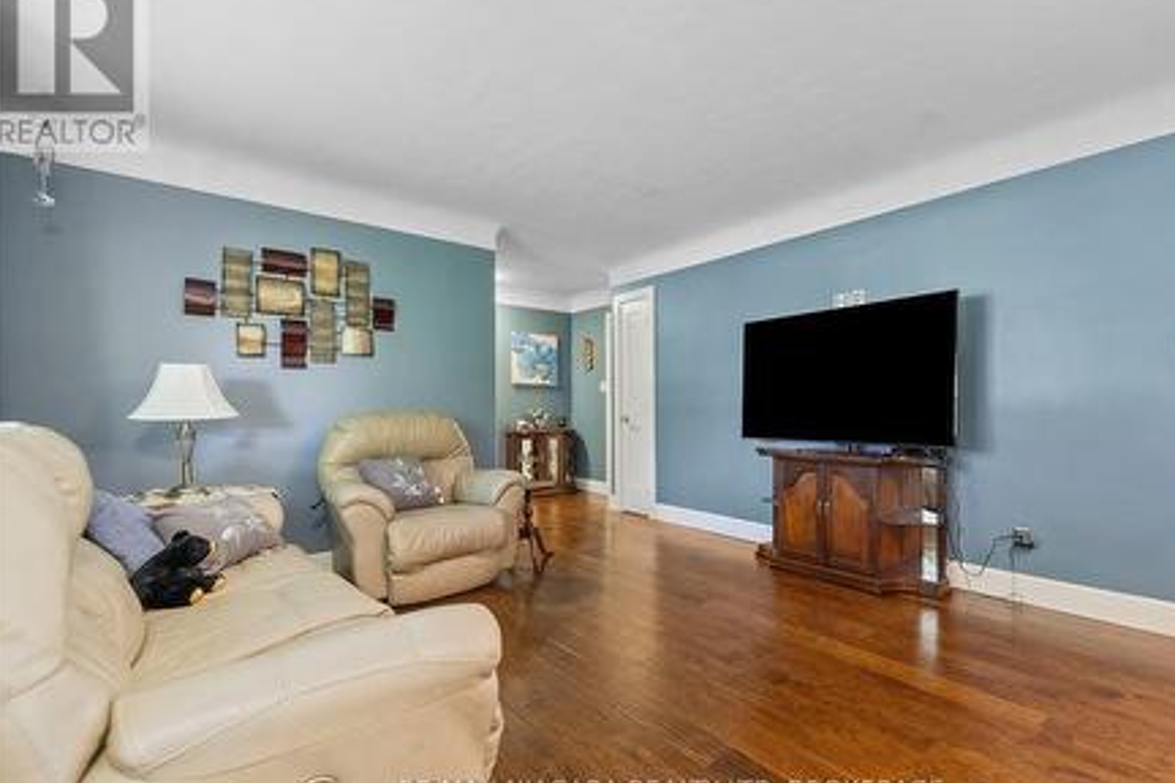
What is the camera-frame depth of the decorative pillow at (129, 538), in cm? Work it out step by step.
Edges: (94, 492), (159, 550)
Real span parallel to the image plane ≈ 28.0 cm
Apparent span = sqrt((159 - 94)^2 + (550 - 492)^2) = 87 px
Focal length ≈ 560 px
Distance from the camera = focal length * real span / apparent span = 560 * 28.0 / 87 = 180.2 cm
